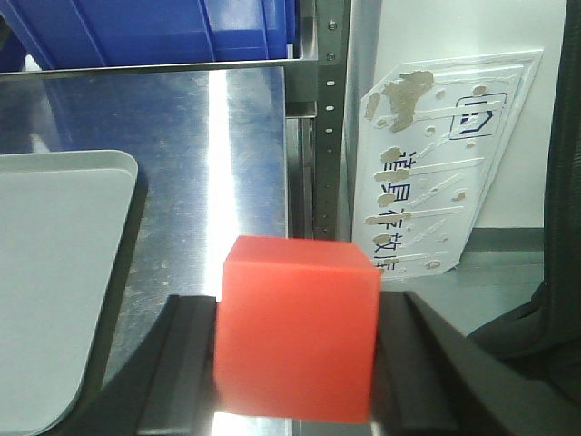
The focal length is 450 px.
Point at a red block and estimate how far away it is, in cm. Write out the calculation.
Position in the image: (297, 322)
Edge pixels: (289, 417), (303, 239)
Apparent size = √((303 - 289)² + (417 - 239)²) = 179 px
Real size ≈ 3.9 cm
Depth = focal length × real size / apparent size = 450 × 3.9 / 179 = 9.8 cm
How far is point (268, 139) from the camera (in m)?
0.435
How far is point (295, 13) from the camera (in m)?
0.524
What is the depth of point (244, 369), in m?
0.091
